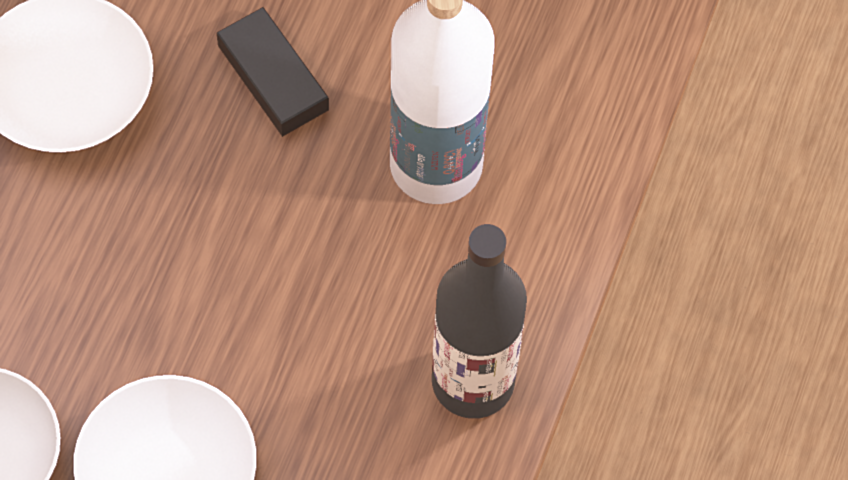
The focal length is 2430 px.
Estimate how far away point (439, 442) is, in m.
2.179
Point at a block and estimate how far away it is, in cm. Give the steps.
Pixel: (272, 71)
Endpoints: (237, 21), (308, 121)
Size in the image = √((308 - 237)² + (121 - 21)²) = 123 px
Physical size ≈ 12.1 cm
Depth = focal length · physical size / size in the image = 2430 · 12.1 / 123 = 239.0 cm
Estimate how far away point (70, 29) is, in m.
2.332
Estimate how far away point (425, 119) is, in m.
2.127
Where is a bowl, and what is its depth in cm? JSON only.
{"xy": [70, 73], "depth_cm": 232.4}
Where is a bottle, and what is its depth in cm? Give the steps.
Pixel: (439, 99)
Endpoints: (391, 101), (488, 102)
Size in the image = √((488 - 391)² + (102 - 101)²) = 97 px
Physical size ≈ 8.5 cm
Depth = focal length · physical size / size in the image = 2430 · 8.5 / 97 = 212.9 cm
